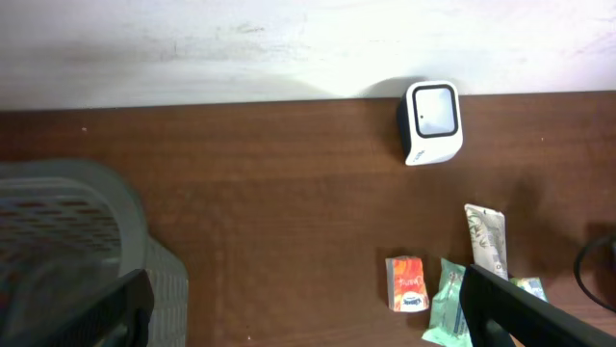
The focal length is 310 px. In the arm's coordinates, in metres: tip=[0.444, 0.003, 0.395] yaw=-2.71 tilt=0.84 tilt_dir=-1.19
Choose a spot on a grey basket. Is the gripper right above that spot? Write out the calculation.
Grey basket: at (75, 240)
Where the gripper would land: (289, 294)
Offset right in the image ≈ -0.271 m
Offset up in the image ≈ 0.058 m
Image right, in the arm's axes = (cos(yaw), sin(yaw)) = (cos(-2.71), sin(-2.71)) = (-0.908, -0.418)
Image up, in the arm's axes = (-sin(yaw), cos(yaw)) = (0.418, -0.908)
Move = offset right × image right + offset up × image up = -0.271 × (-0.908, -0.418) + 0.058 × (0.418, -0.908) = (0.270, 0.061) m
Target = tip + move = (0.444, 0.003) + (0.270, 0.061) = (0.714, 0.064) m
Distance to move = √(0.270² + 0.061²) = 0.277 m
Lined up (within 0.02 m)? 0.277 ≥ 0.02, so no
